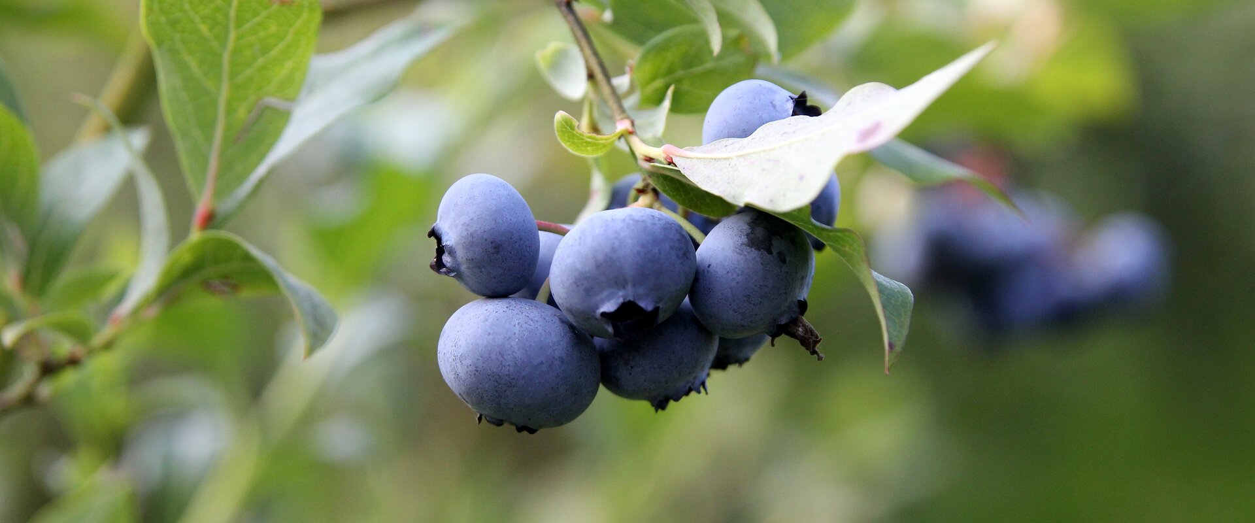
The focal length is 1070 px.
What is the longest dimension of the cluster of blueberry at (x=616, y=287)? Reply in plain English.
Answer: About 1.7 inches, I think.
